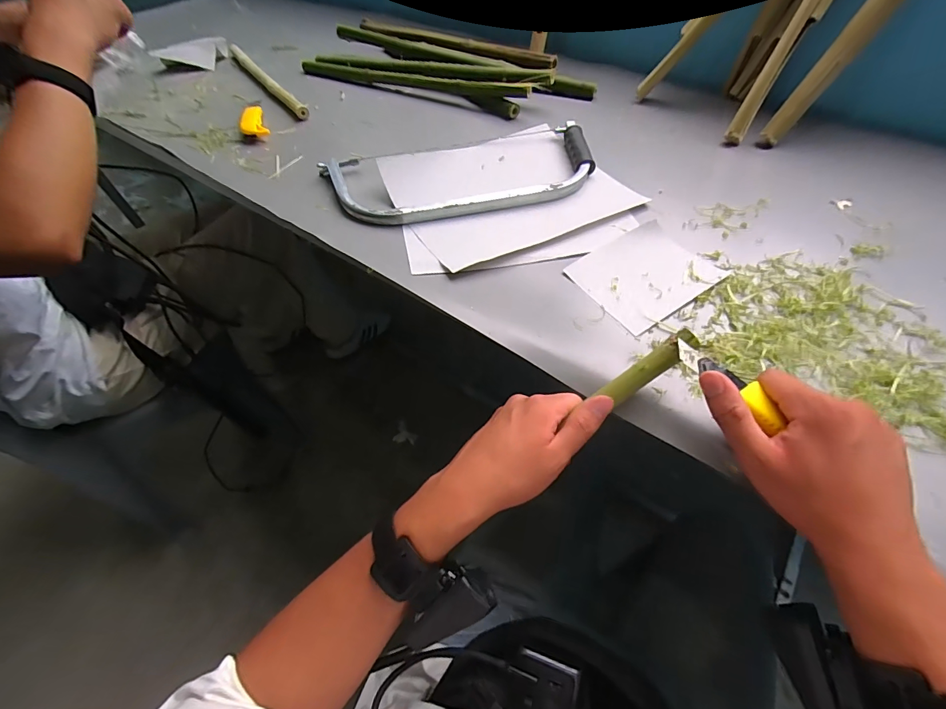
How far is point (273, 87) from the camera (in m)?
0.730
